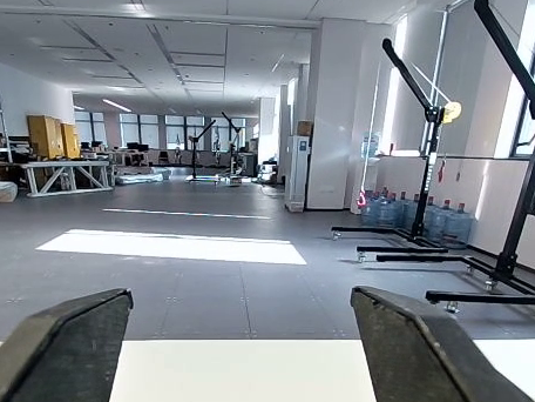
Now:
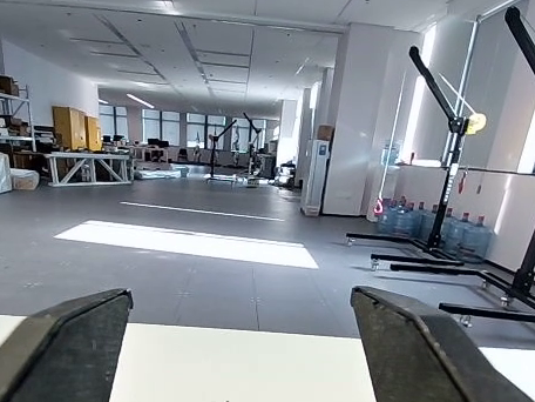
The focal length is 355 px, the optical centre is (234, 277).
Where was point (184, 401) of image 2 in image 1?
out of view
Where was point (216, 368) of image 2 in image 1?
[207, 382]
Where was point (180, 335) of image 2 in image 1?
[167, 349]
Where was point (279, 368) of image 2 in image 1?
[272, 377]
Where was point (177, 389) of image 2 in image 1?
out of view
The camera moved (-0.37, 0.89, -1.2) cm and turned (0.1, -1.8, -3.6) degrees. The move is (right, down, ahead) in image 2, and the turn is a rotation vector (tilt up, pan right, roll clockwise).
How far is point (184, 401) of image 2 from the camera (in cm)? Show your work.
Match in image 1: out of view, so can't triangulate
Depth ~ 29.6 cm
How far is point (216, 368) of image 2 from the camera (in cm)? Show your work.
Match in image 1: (207, 382)
Lens distortion: small
Corrected for the turn = (207, 382) rotated by (-0.1, 1.8, 3.6) degrees = (212, 381)
Disparity in y = 381 - 368 = 13 px
Pixels from centre = 381 - 277 = 104 px
Depth = (focal length * move down - pixels from centre * move ahead) / disparity = (355 * 0.89 - 104 * (-1.2)) / 13 = (315.95 - (-124.8)) / 13 = 440.75 / 13 = 33.9 cm
